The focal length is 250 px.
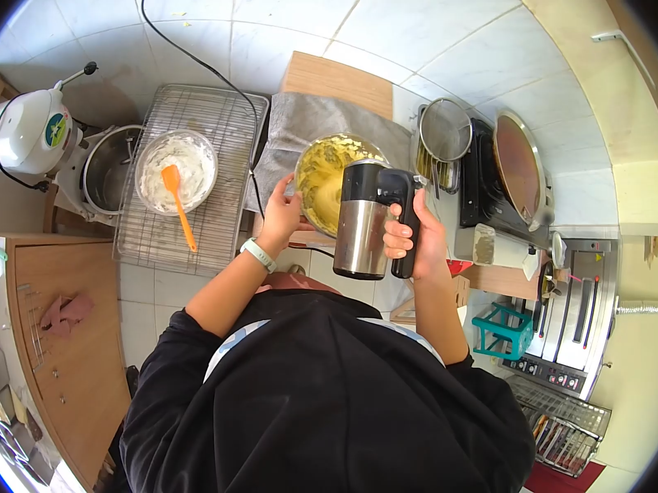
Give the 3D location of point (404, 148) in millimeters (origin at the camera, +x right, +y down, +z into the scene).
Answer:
(204, -266, 629)

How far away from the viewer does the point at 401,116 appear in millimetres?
646

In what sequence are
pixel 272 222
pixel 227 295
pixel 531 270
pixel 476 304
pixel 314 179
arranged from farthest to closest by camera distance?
pixel 476 304 > pixel 531 270 > pixel 314 179 > pixel 272 222 > pixel 227 295

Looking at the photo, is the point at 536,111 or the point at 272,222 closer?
the point at 272,222

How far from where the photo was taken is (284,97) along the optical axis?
0.500 meters

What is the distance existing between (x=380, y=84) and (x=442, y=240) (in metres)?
0.544

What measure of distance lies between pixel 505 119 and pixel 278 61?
70.9cm

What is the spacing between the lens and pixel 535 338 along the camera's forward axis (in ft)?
5.130

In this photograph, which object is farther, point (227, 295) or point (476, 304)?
point (476, 304)

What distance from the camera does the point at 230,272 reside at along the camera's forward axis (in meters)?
0.342

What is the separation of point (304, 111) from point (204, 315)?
481mm

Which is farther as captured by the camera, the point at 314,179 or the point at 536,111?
the point at 536,111

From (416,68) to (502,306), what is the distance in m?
2.141

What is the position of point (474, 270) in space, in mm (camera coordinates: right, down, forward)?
(893, 140, 1365)

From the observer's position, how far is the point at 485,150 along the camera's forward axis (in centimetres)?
64.1

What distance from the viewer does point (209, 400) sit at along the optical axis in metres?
0.147

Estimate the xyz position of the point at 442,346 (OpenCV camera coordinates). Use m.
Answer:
(0.172, 0.150, 0.334)

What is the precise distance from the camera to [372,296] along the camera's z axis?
57.07 inches

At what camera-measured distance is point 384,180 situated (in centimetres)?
35.5

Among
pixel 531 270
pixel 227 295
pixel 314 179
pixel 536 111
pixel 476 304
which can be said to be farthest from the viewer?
pixel 476 304

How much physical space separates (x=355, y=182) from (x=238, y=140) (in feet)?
1.776

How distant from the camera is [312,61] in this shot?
1.788ft

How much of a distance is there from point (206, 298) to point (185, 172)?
0.460 m
